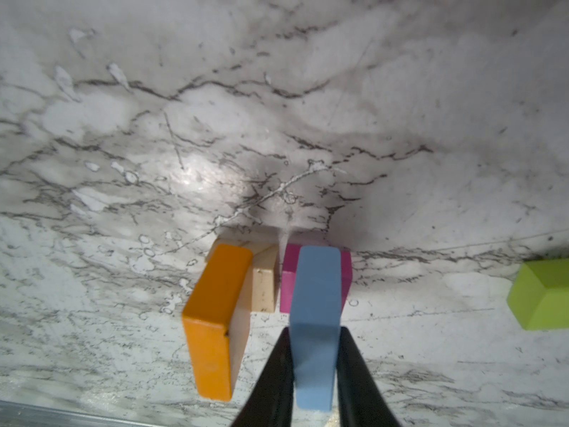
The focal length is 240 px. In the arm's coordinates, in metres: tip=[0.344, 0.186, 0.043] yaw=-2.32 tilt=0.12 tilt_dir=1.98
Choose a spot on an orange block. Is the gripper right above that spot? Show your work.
Orange block: pixel (216, 316)
Going straight down, the gripper lands at: (313, 342)
Error right in the picture ≈ -0.029 m
Error up in the picture ≈ 0.029 m
Picture right, in the arm's axes = (cos(yaw), sin(yaw)) = (cos(-2.32), sin(-2.32)) = (-0.681, -0.732)
Picture up, in the arm's axes = (-sin(yaw), cos(yaw)) = (0.732, -0.681)
Move = error right × picture right + error up × picture up = -0.029 × (-0.681, -0.732) + 0.029 × (0.732, -0.681) = (0.041, 0.001) m
Target = tip + move = (0.344, 0.186) + (0.041, 0.001) = (0.385, 0.187) m
Distance to move = √(0.041² + 0.001²) = 0.041 m
Lined up (within 0.02 m)? 0.041 ≥ 0.02, so no
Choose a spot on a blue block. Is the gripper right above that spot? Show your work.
Blue block: pixel (315, 307)
Going straight down, the gripper lands at: (313, 342)
Error right in the picture ≈ 0.001 m
Error up in the picture ≈ 0.033 m
Picture right, in the arm's axes = (cos(yaw), sin(yaw)) = (cos(-2.32), sin(-2.32)) = (-0.681, -0.732)
Picture up, in the arm's axes = (-sin(yaw), cos(yaw)) = (0.732, -0.681)
Move = error right × picture right + error up × picture up = 0.001 × (-0.681, -0.732) + 0.033 × (0.732, -0.681) = (0.023, -0.023) m
Target = tip + move = (0.344, 0.186) + (0.023, -0.023) = (0.367, 0.163) m
Distance to move = √(0.023² + (-0.023)²) = 0.033 m
Lined up (within 0.02 m)? 0.033 ≥ 0.02, so no
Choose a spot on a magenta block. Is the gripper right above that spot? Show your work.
Magenta block: pixel (291, 254)
Going straight down, the gripper lands at: (313, 342)
Error right in the picture ≈ -0.011 m
Error up in the picture ≈ 0.020 m
Picture right, in the arm's axes = (cos(yaw), sin(yaw)) = (cos(-2.32), sin(-2.32)) = (-0.681, -0.732)
Picture up, in the arm's axes = (-sin(yaw), cos(yaw)) = (0.732, -0.681)
Move = error right × picture right + error up × picture up = -0.011 × (-0.681, -0.732) + 0.020 × (0.732, -0.681) = (0.022, -0.006) m
Target = tip + move = (0.344, 0.186) + (0.022, -0.006) = (0.366, 0.180) m
Distance to move = √(0.022² + (-0.006)²) = 0.023 m
Lined up (within 0.02 m)? 0.023 ≥ 0.02, so no
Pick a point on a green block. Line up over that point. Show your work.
Green block: pixel (564, 292)
Going straight down, the gripper lands at: (313, 342)
Error right in the picture ≈ 0.101 m
Error up in the picture ≈ 0.013 m
Picture right, in the arm's axes = (cos(yaw), sin(yaw)) = (cos(-2.32), sin(-2.32)) = (-0.681, -0.732)
Picture up, in the arm's axes = (-sin(yaw), cos(yaw)) = (0.732, -0.681)
Move = error right × picture right + error up × picture up = 0.101 × (-0.681, -0.732) + 0.013 × (0.732, -0.681) = (-0.059, -0.083) m
Target = tip + move = (0.344, 0.186) + (-0.059, -0.083) = (0.285, 0.103) m
Distance to move = √((-0.059)² + (-0.083)²) = 0.102 m
Lined up before the move (within 0.02 m)? 0.102 ≥ 0.02, so no
